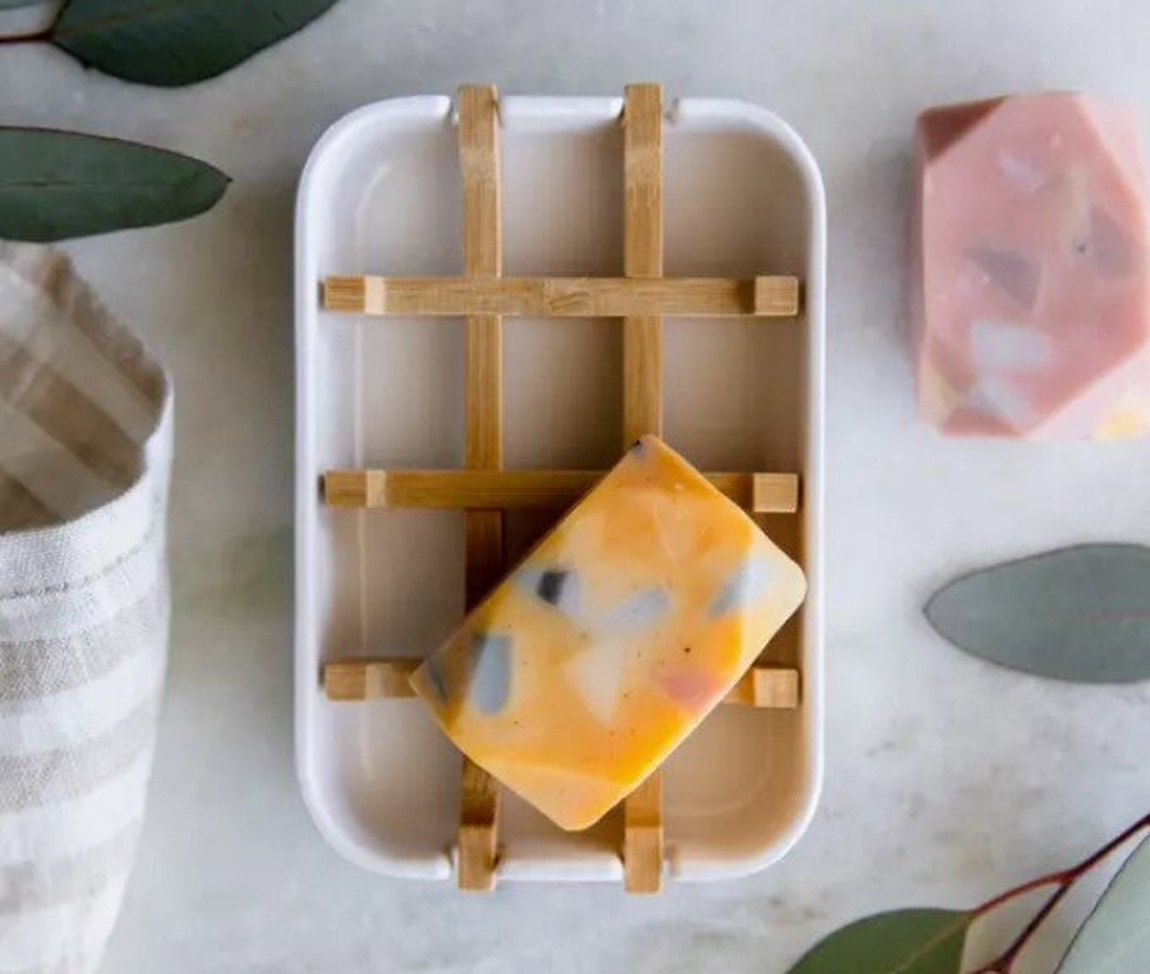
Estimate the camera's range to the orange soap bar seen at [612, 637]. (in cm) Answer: The estimated depth of the orange soap bar seen at [612, 637] from the camera is 34.9 cm.
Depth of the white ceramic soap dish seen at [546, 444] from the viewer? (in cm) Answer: Along the camera's viewing axis, the white ceramic soap dish seen at [546, 444] is 37.9 cm out.
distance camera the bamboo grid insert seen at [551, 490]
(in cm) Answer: Seen from the camera, the bamboo grid insert seen at [551, 490] lies at a depth of 36.6 cm.
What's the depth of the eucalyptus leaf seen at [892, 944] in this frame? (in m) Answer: Measured from the camera, the eucalyptus leaf seen at [892, 944] is 0.391 m away.
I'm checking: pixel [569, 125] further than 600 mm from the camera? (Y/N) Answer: N
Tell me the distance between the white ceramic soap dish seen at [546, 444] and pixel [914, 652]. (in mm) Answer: As the crow flies, the white ceramic soap dish seen at [546, 444] to pixel [914, 652] is 78 mm.
